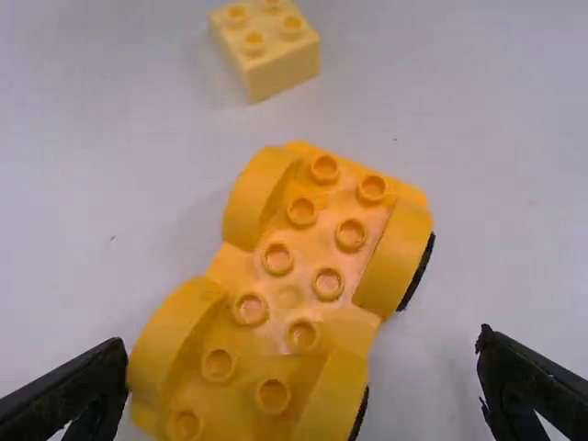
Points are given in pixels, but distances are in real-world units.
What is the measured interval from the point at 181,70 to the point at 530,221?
15.6cm

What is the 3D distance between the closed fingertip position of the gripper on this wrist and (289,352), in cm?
0.4

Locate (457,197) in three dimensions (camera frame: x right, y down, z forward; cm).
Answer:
(5.8, -1.0, 13.3)

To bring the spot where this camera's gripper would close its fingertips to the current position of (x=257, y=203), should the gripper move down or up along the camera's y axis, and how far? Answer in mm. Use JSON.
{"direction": "up", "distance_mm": 40}

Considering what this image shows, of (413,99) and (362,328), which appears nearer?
(362,328)

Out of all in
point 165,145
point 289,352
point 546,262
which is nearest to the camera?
point 289,352

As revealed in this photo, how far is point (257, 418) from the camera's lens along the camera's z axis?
0.090m

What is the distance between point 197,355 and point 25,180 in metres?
0.110

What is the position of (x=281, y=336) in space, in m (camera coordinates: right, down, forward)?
(-0.006, 0.031, 0.097)

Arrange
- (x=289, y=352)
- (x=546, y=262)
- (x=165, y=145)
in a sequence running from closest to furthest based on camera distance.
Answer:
(x=289, y=352) < (x=546, y=262) < (x=165, y=145)

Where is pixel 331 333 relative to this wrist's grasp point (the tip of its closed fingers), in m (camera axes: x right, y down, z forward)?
(0.007, -0.005, 0.002)

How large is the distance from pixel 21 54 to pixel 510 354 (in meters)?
0.226

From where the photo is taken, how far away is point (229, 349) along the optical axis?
94 millimetres

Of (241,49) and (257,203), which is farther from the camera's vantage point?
(241,49)

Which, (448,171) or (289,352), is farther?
(448,171)

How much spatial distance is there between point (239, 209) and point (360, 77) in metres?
0.089

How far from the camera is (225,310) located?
0.100 m

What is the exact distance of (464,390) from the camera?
111 millimetres

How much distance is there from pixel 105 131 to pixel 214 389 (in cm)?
11.6

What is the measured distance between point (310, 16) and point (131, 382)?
6.52 inches

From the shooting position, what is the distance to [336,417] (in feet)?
0.269

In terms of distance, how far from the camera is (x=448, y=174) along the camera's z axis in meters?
0.137

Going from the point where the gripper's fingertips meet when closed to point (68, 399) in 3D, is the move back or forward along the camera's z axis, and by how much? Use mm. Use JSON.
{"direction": "back", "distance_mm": 24}

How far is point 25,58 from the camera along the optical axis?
0.544ft

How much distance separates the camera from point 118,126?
0.150 meters

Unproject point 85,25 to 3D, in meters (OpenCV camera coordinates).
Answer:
(-0.105, -0.096, 0.172)

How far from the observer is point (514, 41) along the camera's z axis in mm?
158
